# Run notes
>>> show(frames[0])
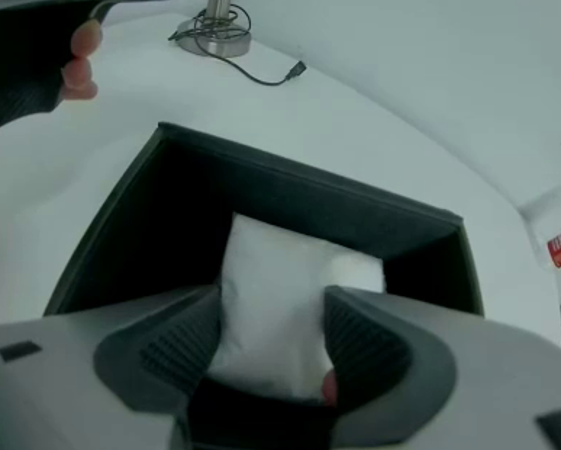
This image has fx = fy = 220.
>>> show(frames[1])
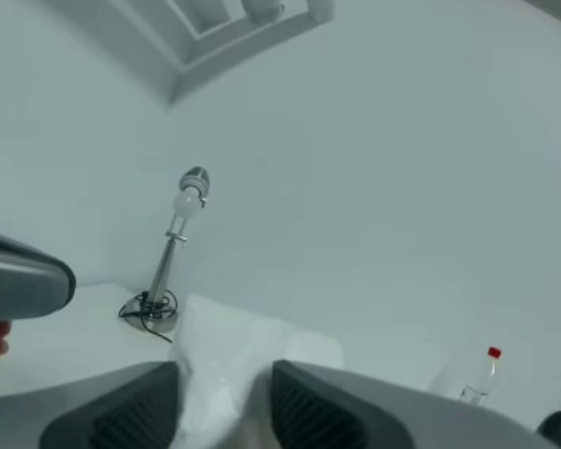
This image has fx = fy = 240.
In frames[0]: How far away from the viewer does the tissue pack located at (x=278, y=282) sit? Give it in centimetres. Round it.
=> About 12 centimetres from the camera.
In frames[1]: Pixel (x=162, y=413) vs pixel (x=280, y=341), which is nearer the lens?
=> Pixel (x=162, y=413) sits closer.
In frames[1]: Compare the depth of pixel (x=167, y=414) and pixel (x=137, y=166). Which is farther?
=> Pixel (x=137, y=166), it's more distant.
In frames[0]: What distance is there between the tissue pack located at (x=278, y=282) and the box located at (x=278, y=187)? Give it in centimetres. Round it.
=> I get 5 centimetres.
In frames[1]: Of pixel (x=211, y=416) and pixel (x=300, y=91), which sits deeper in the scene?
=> Pixel (x=300, y=91) is further.
